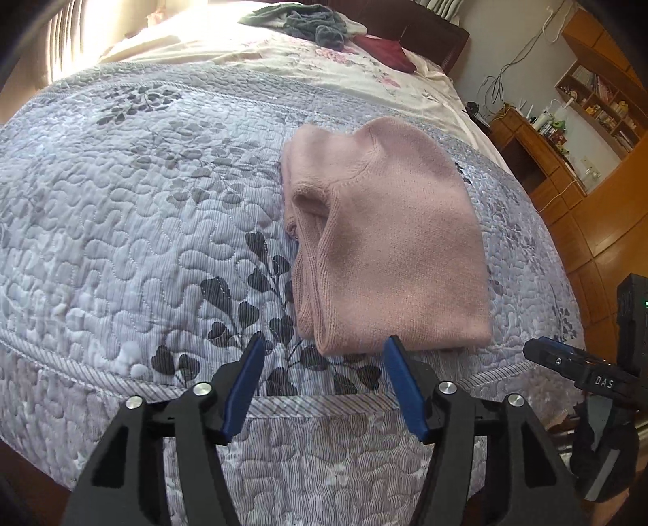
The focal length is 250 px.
Q1. I'd like the distance from the camera to the folded pink garment at (388, 251). I need it in inches.
A1. 8.5 inches

Q2. What's the distance from my viewpoint to the quilt at (141, 226), in inches?
A2. 7.2 inches

Q3. Relative to the camera, is the spot at (301, 218) farther off than the spot at (460, 397)? Reply YES or NO.
A3. YES

Q4. What's the depth to the spot at (176, 265), in inches?
A4. 7.1 inches

Q5. Tell me the distance from the camera to the spot at (291, 175). I need it in inches.
A5. 8.5 inches

Q6. please estimate depth for the spot at (318, 355)
I need it in inches.
A6. 7.9 inches

